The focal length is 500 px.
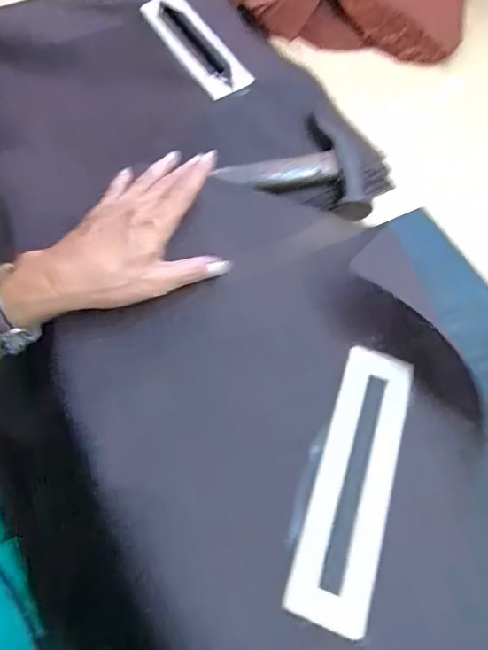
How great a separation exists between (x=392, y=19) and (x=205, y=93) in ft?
0.76

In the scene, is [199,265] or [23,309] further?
[199,265]

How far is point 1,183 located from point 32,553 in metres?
0.35

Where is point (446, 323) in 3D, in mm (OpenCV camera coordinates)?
(144, -5, 365)

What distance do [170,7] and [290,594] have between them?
0.51 m

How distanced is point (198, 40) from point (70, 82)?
0.482 feet

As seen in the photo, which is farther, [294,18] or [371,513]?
[294,18]

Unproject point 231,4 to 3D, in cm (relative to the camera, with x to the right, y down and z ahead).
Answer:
(-1.4, -34.3, 48.9)

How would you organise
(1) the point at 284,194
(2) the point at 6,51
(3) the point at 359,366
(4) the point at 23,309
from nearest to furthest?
(4) the point at 23,309, (3) the point at 359,366, (1) the point at 284,194, (2) the point at 6,51

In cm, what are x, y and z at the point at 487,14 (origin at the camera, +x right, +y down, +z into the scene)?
(28.5, -36.6, 54.5)

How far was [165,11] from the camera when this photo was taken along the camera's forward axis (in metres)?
0.47

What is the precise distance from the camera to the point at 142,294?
13.04 inches

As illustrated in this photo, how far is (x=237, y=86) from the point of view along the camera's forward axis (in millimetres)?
432

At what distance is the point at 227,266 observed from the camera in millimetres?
366

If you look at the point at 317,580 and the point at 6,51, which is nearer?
the point at 317,580

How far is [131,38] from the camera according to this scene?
473 millimetres

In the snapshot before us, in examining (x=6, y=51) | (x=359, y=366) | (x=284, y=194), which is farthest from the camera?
(x=6, y=51)

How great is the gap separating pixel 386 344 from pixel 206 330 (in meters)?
0.13

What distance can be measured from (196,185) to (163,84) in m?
0.18

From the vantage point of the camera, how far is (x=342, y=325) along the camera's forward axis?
0.36m

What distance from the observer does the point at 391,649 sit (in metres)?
0.34

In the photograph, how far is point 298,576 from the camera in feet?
0.98

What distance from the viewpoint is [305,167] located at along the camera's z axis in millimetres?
414
